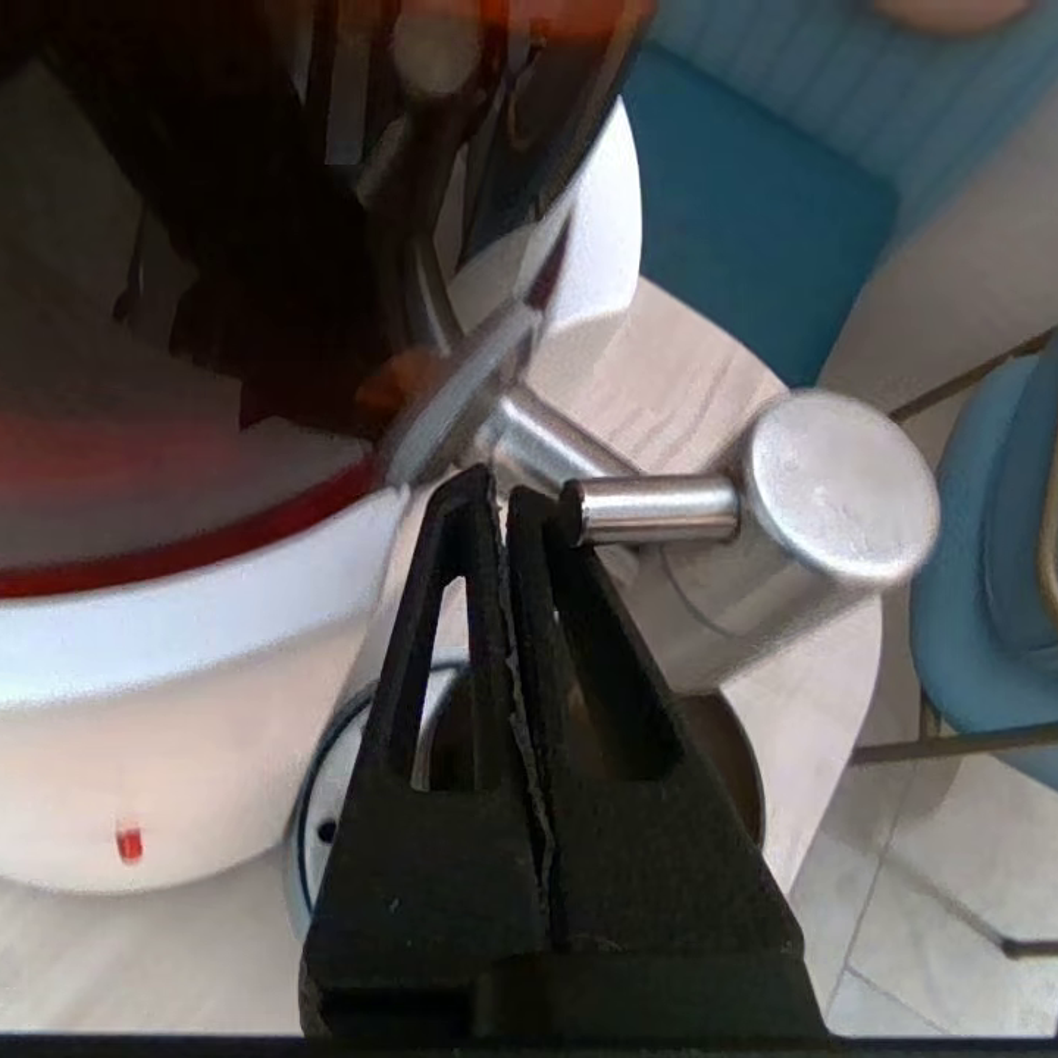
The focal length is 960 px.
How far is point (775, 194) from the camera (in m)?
1.019
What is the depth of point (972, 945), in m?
1.162
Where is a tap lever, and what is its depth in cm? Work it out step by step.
Location: (647, 509)
Endpoints: (559, 514), (741, 505)
Size in the image = sqrt((741 - 559)^2 + (514 - 505)^2) = 182 px
True size ≈ 2.1 cm
Depth = focal length * true size / size in the image = 960 * 2.1 / 182 = 11.1 cm
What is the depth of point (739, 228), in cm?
98.7
